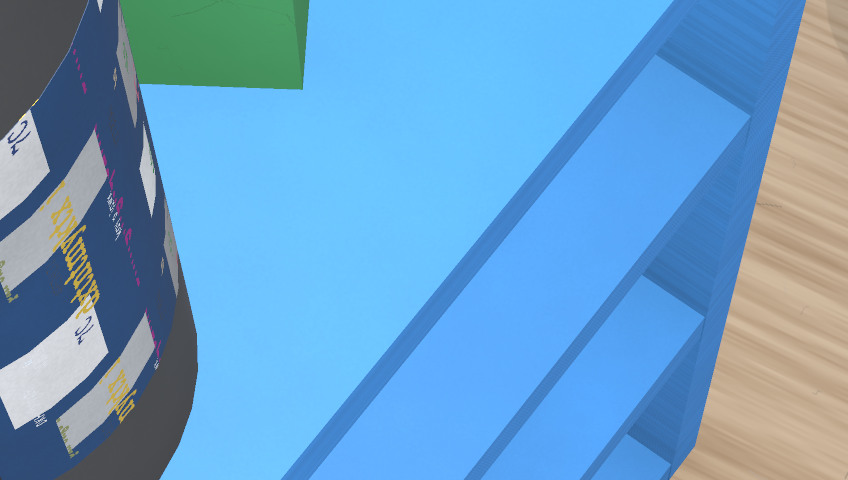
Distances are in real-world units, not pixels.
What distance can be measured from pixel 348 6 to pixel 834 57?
49.9cm

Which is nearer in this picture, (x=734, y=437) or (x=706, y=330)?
(x=706, y=330)

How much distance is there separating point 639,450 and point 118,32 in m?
0.56

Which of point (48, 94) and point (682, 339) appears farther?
point (682, 339)

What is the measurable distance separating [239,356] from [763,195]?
50.4 centimetres

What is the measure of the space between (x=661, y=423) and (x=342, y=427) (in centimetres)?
39.6

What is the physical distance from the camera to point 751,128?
0.68m

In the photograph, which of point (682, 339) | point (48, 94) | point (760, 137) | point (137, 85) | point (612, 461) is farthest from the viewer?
point (612, 461)

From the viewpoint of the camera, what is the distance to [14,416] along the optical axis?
1.360 feet

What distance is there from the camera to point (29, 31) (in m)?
0.33

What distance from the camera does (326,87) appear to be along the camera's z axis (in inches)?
20.52

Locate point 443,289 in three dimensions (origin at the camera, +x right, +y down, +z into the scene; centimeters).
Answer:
(0.4, 1.0, 50.7)

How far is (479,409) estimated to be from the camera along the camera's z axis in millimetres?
635

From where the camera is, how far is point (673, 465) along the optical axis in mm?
915

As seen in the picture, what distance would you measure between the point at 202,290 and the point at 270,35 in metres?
0.05

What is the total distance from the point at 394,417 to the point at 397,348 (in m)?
0.13

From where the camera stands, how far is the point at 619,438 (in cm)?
78.7

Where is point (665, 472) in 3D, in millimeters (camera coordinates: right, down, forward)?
(85, 82, 912)

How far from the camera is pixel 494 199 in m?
0.51

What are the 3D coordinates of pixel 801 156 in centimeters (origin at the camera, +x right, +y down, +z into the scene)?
(14.2, -3.1, 97.9)

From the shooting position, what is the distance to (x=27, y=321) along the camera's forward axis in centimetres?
39.0

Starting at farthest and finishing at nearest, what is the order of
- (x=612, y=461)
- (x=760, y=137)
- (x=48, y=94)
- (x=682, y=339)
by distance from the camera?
(x=612, y=461), (x=682, y=339), (x=760, y=137), (x=48, y=94)
